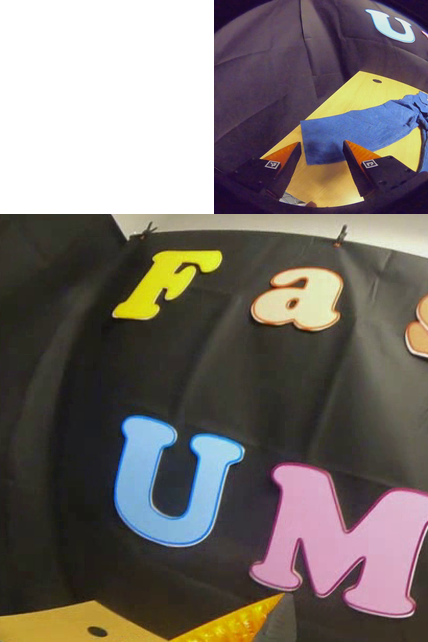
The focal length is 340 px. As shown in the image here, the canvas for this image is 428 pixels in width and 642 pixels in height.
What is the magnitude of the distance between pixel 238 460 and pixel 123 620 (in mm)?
639

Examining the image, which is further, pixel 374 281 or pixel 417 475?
pixel 374 281

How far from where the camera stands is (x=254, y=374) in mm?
768

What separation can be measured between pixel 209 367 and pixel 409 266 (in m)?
0.64

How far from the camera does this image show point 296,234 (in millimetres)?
898

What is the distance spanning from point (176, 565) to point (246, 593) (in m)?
0.18

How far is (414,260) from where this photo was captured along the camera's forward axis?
73.6 cm

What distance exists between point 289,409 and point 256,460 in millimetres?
145

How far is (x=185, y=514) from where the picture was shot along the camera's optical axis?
72.4 centimetres

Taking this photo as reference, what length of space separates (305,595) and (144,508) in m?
0.42

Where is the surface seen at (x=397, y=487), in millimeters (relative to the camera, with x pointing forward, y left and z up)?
(566, -352, -132)

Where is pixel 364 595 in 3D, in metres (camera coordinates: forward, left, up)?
(0.534, -0.267, -0.382)

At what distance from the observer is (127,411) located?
840 mm

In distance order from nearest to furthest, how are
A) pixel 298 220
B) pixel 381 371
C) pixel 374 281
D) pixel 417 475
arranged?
pixel 417 475, pixel 381 371, pixel 374 281, pixel 298 220

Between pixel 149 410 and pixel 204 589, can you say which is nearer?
pixel 204 589

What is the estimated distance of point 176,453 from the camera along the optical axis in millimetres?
762

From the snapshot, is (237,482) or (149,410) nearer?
(237,482)

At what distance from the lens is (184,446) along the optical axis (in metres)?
0.76

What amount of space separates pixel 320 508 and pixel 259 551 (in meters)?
0.17

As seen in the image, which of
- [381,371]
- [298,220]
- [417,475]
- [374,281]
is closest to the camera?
[417,475]

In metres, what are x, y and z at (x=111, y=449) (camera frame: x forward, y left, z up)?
(0.831, 0.269, -0.053)

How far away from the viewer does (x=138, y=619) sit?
2.526 feet

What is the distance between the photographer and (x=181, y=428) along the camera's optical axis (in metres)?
0.77
